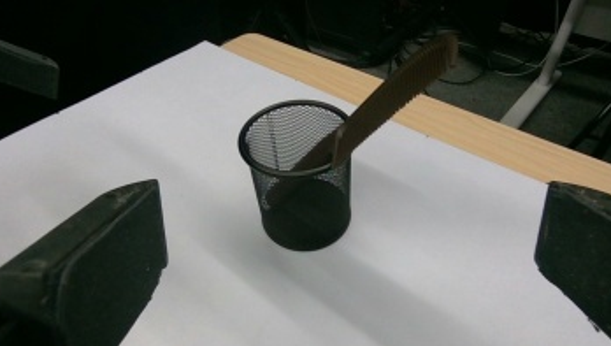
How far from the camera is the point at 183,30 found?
1460mm

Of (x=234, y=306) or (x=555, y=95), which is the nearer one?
(x=234, y=306)

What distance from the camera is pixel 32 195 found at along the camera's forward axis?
398mm

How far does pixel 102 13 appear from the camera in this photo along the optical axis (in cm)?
118.5

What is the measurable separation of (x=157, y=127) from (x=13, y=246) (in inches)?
7.43

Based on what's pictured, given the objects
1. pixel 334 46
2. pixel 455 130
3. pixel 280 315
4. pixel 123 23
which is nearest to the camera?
pixel 280 315

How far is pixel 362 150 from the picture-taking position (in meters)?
0.42

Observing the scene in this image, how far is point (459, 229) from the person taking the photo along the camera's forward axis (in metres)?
0.34

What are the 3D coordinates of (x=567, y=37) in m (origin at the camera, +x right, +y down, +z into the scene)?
(0.942, -0.486, 1.329)

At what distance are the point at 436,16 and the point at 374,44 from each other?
0.49m

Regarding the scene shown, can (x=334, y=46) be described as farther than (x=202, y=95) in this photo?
Yes

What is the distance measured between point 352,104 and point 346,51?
1372 millimetres

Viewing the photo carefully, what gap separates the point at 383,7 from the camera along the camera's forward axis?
1590 millimetres

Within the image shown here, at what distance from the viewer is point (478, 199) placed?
1.170ft

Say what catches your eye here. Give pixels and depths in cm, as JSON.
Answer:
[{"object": "cup", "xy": [299, 176], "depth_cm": 26.0}]

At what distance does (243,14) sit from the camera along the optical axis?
5.263 ft

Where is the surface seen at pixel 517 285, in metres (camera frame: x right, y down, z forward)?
(0.166, 0.088, 0.295)

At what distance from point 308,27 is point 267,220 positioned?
1468mm
